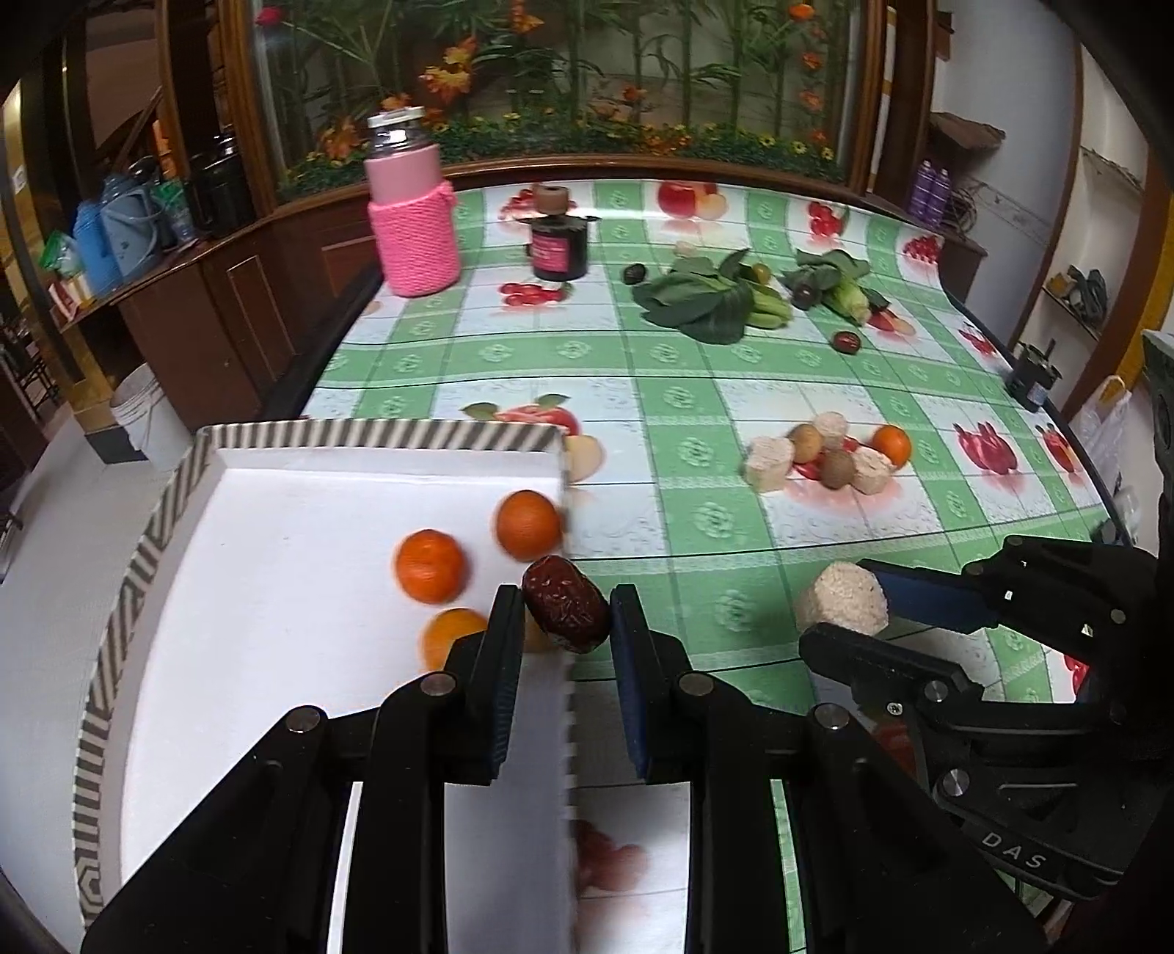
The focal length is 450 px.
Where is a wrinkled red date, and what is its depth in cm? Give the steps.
Position in the image: (565, 604)
Opposite edges: (530, 564), (600, 644)
Size in pixels = sqrt((600 - 530)**2 + (644 - 564)**2) = 106 px
True size ~ 2.9 cm
Distance from the camera = focal length * true size / size in pixels = 450 * 2.9 / 106 = 12.3 cm
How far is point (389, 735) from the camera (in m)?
0.06
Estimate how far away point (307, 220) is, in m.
0.97
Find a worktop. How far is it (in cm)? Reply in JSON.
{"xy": [661, 382], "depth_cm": 30.1}
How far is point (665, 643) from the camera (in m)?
0.10
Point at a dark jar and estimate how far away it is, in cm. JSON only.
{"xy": [560, 250], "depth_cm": 38.3}
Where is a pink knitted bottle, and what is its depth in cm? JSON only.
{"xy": [412, 219], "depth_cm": 33.3}
